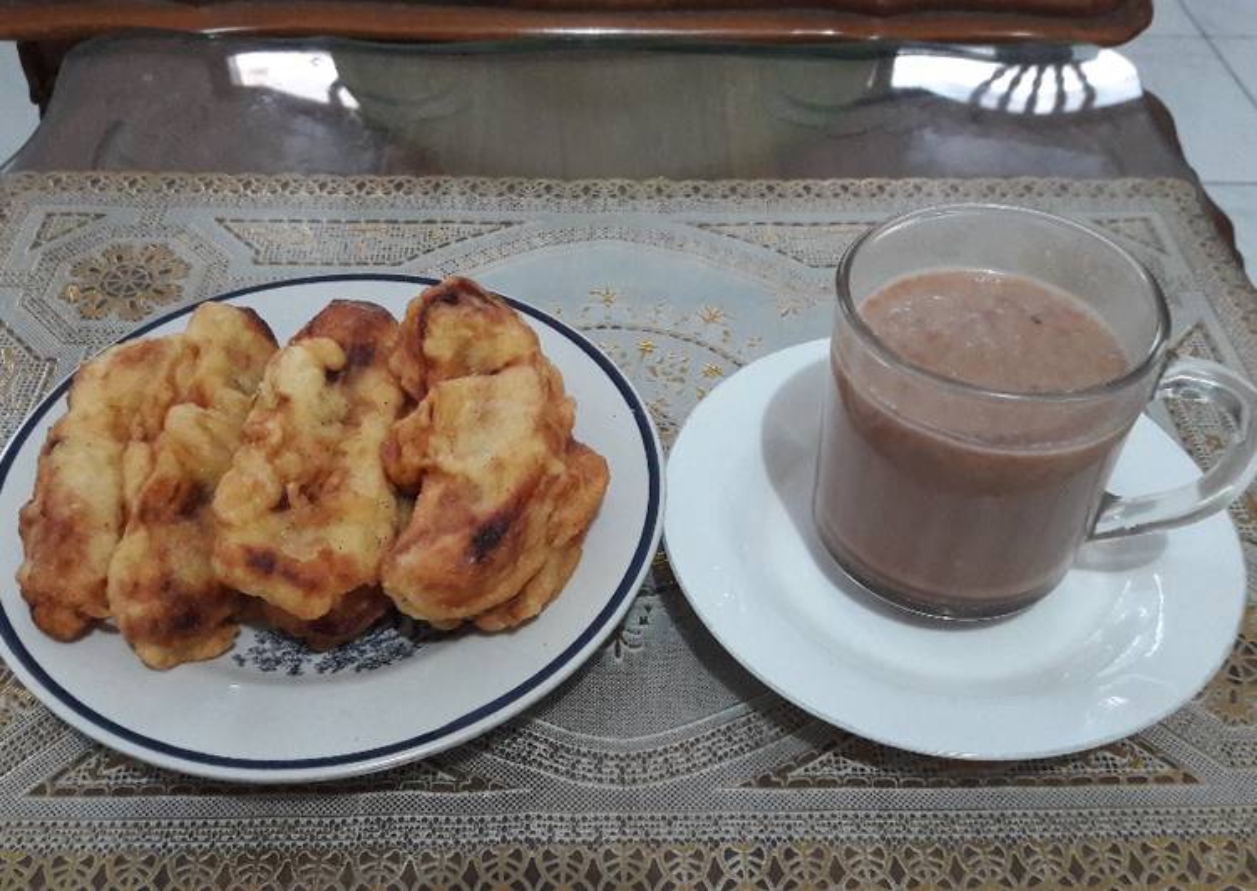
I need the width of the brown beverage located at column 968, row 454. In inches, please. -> roughly 2.8 in
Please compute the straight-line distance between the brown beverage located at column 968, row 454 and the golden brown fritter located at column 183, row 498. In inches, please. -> Somewhere around 7.6 in.
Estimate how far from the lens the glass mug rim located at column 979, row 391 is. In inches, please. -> I'd estimate 16.0 in.
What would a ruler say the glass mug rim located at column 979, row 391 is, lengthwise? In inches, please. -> Maybe 3.2 in.
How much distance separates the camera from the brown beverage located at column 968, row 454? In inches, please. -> The depth is 16.6 in.
